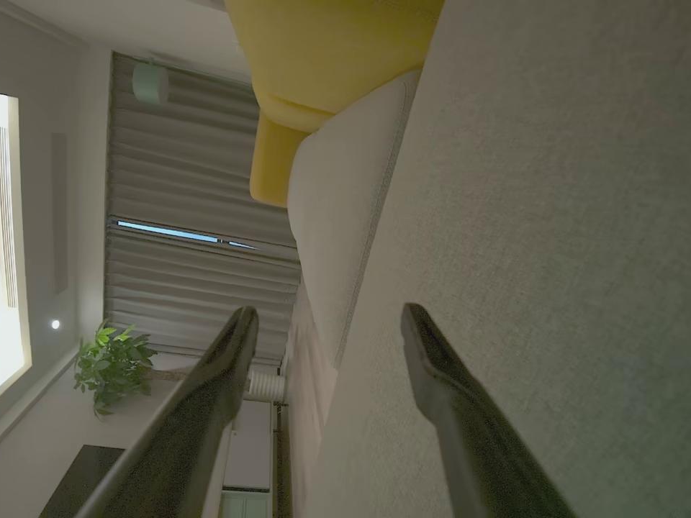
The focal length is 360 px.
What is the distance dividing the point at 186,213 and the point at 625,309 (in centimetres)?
381.7

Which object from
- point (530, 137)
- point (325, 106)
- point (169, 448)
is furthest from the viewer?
point (325, 106)

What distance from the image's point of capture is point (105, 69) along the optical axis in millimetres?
3038

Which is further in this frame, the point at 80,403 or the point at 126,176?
the point at 126,176

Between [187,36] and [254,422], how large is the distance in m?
2.693

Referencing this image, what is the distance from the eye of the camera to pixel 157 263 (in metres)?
3.588

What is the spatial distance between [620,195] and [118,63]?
402.1 cm

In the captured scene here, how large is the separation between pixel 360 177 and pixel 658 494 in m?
0.570

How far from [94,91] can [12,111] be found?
3.134ft

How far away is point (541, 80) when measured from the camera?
194mm

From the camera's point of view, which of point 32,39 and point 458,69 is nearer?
point 458,69

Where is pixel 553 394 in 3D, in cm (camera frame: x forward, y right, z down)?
(14.5, 8.5, 5.6)

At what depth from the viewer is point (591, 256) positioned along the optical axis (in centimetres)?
14.4

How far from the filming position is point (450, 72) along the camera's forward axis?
310mm

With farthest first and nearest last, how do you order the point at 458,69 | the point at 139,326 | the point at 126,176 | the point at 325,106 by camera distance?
the point at 139,326 > the point at 126,176 > the point at 325,106 > the point at 458,69

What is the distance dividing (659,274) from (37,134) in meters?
3.689

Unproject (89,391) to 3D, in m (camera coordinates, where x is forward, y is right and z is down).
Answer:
(3.030, -2.372, 1.226)

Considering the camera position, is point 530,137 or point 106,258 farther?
point 106,258

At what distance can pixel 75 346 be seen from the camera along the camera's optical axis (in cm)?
355.9

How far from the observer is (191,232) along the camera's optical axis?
3.564 m

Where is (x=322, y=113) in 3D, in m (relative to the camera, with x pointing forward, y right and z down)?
(1.564, -0.103, -0.620)

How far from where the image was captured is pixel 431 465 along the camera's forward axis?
20.4cm

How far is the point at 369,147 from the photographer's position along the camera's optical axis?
622mm
